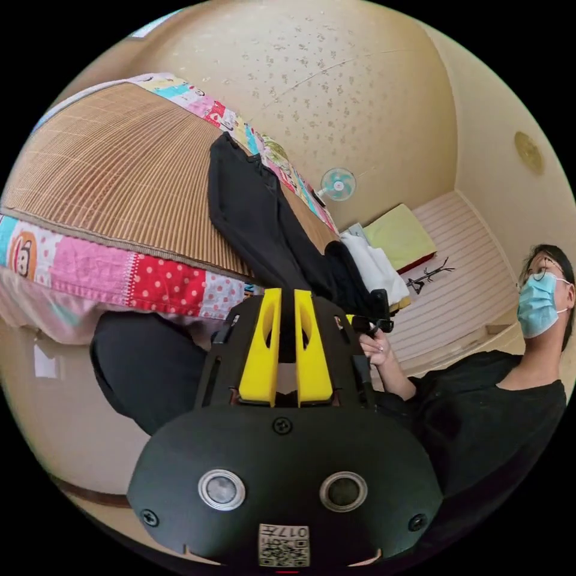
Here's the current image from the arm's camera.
From this vantage point, how far off is the point at (264, 357)?
1) 0.07 m
2) 0.61 m
3) 0.30 m
4) 0.15 m
-> 1
Depth of the point at (390, 227) from the viewer?
1) 0.90 m
2) 1.48 m
3) 2.44 m
-> 3
If you measured straight from the point at (348, 180) to the point at (264, 357) with a ruler, what would you get?
1) 0.70 m
2) 3.65 m
3) 2.11 m
4) 1.22 m
-> 3
closer one? the point at (418, 216) / the point at (171, 287)
1) the point at (171, 287)
2) the point at (418, 216)
-> 1
How far away does the point at (239, 296) sit from the point where this was shot?
1) 1.09 m
2) 0.75 m
3) 0.35 m
4) 0.52 m
-> 3
Please tell me the depth of the point at (348, 180) as seen from the camera.
1) 2.51 m
2) 1.00 m
3) 1.58 m
-> 3
